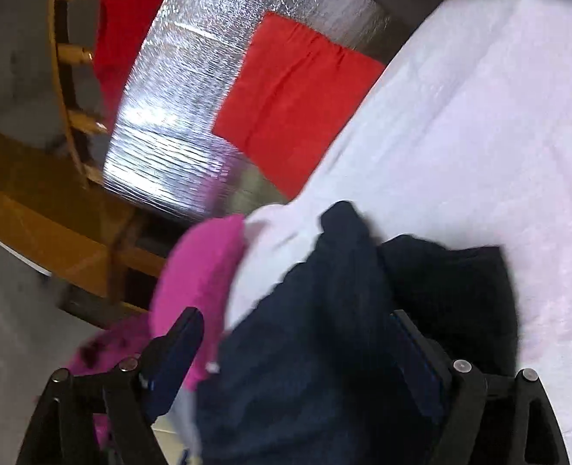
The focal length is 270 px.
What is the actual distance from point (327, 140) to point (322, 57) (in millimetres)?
200

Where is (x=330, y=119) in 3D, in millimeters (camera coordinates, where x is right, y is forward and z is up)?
(89, 500, 229)

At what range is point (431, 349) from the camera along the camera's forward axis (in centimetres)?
7.8

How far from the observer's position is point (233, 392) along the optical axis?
0.26m

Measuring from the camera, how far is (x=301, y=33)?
49.9 cm

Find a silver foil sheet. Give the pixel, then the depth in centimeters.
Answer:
[200,61], 61.1 centimeters

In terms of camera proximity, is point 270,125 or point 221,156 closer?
point 270,125

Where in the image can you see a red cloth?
[295,101]

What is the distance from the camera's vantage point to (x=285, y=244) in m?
0.49

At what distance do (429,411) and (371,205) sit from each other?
10.19 inches

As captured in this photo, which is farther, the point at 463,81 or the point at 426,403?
the point at 463,81

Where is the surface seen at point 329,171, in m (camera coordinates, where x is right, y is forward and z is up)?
(0.075, 0.451, 0.107)

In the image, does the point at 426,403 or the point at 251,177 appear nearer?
the point at 426,403

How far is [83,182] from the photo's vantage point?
865 millimetres

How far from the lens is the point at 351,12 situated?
512 millimetres

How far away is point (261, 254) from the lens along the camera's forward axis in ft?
1.64

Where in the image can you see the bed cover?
(502, 127)

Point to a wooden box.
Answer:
(28, 200)

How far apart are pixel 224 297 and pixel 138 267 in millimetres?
514

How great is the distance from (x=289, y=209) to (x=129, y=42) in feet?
2.32

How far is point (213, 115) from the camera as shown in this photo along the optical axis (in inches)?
28.53
